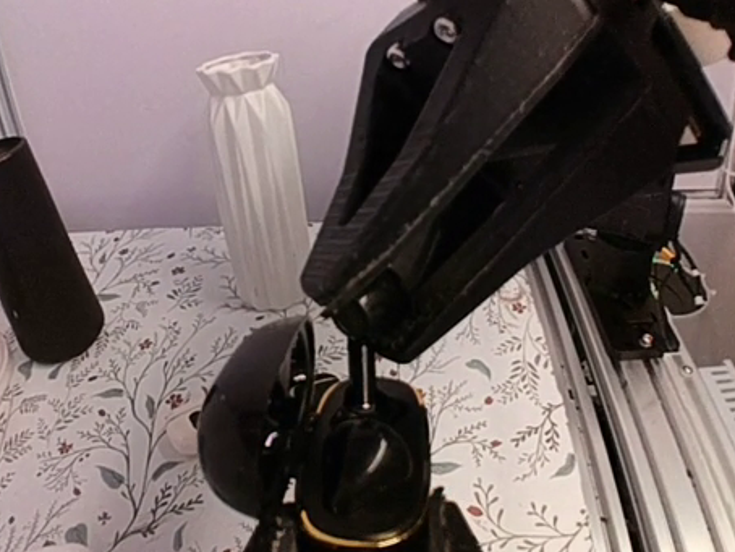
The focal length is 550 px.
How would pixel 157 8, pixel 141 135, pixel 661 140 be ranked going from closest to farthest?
pixel 661 140 → pixel 157 8 → pixel 141 135

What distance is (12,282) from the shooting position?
1.424 ft

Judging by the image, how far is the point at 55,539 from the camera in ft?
1.08

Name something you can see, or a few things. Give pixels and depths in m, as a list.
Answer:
- glossy black charging case (365, 473): 0.084 m

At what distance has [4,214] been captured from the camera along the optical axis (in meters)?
0.40

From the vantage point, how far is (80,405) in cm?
44.4

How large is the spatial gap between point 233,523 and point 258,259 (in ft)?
0.81

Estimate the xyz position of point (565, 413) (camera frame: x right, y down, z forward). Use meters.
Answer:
(0.155, 0.109, 0.407)

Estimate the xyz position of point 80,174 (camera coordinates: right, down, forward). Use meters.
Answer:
(-0.423, -0.146, 0.728)

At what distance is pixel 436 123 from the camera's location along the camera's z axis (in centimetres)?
9.6

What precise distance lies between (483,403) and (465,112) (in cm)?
36.3

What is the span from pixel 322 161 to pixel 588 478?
496 mm

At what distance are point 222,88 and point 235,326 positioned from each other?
22.8 cm

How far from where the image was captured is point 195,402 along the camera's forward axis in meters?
0.45

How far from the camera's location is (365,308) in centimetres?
10.5

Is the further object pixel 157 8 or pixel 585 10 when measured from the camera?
pixel 157 8

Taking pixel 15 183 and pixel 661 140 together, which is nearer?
pixel 661 140

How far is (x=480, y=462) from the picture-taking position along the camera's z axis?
0.38m
